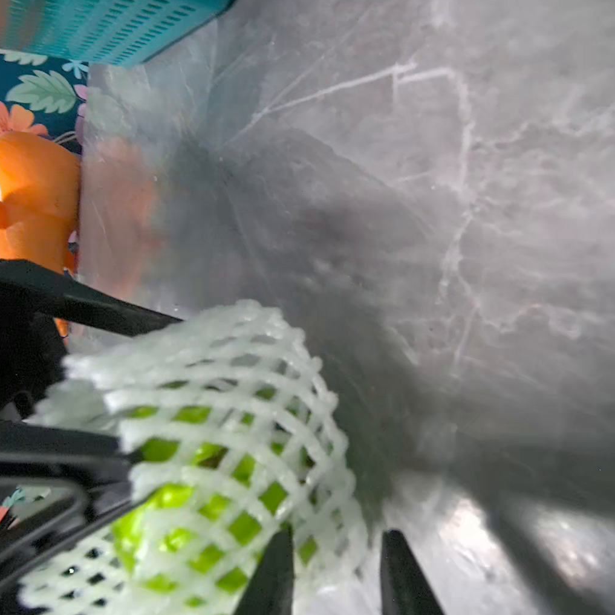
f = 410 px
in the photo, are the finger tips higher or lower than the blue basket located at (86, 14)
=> lower
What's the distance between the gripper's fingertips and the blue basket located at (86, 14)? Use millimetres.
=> 287
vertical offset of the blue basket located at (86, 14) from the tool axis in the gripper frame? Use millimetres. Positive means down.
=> -131
